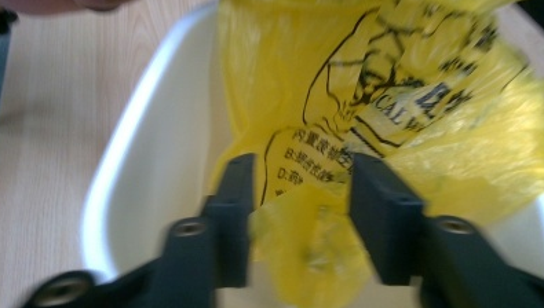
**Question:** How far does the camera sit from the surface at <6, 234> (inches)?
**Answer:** 8.8 inches

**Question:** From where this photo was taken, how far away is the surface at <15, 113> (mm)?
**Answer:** 273 millimetres

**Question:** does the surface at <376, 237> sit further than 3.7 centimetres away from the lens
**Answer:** Yes

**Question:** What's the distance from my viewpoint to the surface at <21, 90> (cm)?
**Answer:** 28.6 centimetres

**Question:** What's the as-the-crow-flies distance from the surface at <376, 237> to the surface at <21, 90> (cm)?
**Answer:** 34.8 centimetres

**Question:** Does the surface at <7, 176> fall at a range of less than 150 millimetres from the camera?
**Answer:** No

